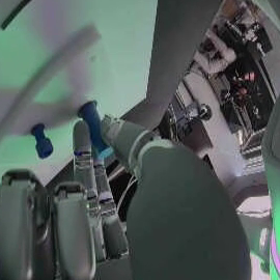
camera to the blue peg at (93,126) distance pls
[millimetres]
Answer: 123
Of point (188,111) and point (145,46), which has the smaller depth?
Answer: point (145,46)
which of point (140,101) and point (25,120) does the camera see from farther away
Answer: point (140,101)
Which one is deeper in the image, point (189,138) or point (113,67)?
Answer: point (189,138)
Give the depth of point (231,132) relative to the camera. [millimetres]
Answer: 3042
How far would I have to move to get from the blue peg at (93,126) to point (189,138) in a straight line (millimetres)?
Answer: 1542
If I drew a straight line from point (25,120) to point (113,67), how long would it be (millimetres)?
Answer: 82
